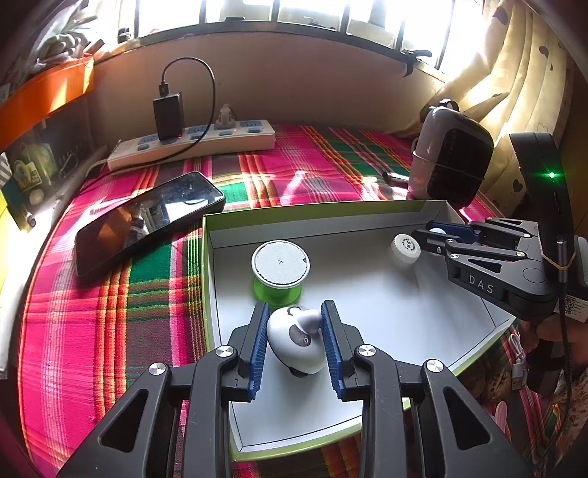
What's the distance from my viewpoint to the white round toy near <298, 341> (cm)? 10.3 centimeters.
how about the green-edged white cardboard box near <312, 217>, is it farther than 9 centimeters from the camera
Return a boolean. True
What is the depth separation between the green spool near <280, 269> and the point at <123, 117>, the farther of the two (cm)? 17.6 centimeters.
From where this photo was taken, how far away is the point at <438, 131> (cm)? 19.2 centimeters.
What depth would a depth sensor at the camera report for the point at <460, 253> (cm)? 13.4 centimeters.
